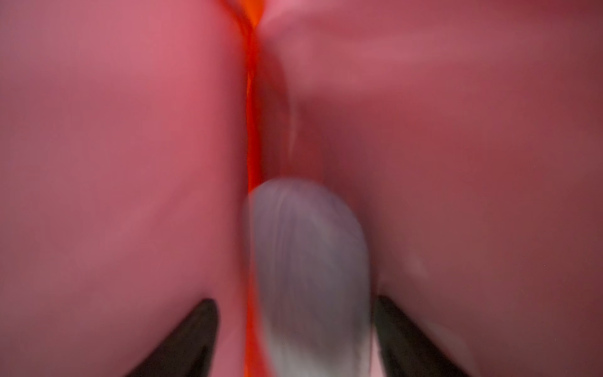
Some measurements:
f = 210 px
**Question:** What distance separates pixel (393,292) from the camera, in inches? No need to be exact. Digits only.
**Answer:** 4

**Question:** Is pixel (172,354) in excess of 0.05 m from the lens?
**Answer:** Yes

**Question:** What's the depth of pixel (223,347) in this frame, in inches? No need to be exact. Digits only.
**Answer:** 5

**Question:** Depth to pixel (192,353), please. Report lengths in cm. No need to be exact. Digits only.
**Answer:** 8

